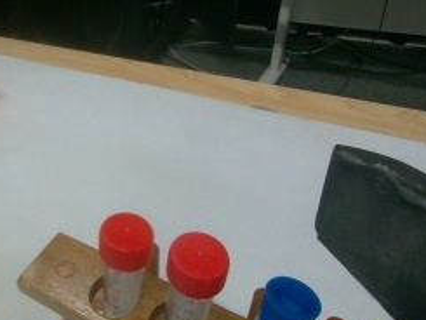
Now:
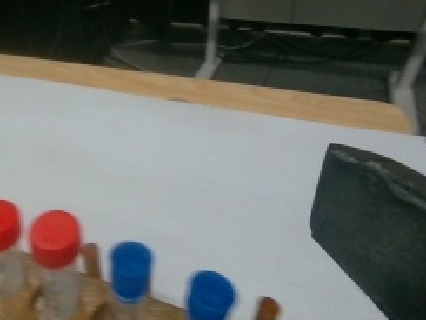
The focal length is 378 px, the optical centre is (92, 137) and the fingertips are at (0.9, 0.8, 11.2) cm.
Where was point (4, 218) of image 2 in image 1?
[138, 235]
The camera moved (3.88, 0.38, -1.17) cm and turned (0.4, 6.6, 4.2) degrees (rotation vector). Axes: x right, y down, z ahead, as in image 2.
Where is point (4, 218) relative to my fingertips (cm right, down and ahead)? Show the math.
Same point in image 1: (138, 235)
Lens distortion: small
Corrected for the turn = (138, 235) rotated by (-0.4, -6.6, -4.2) degrees = (101, 235)
Disparity in x = 101 - 4 = 97 px
Pixels from centre = 101 - 92 = 9 px
Depth = (focal length * move right - pixels from centre * move ahead) / disparity = (378 * 3.88 - 9 * (-1.17)) / 97 = (1466.64 - (-10.53)) / 97 = 1477.17 / 97 = 15.2 cm
Right of the camera = (x - centre x) * depth / focal length = (4 - 92) * 15.2 / 378 = -3.5 cm
Down from the camera = (y - centre y) * depth / focal length = (218 - 137) * 15.2 / 378 = 3.3 cm
From the fingertips = (right, down, depth) - fingertips = (-3.5, 3.3, 15.2) - (0.9, 0.8, 11.2) = (-4.4, 2.5, 4.0) cm
Between the fingers? no
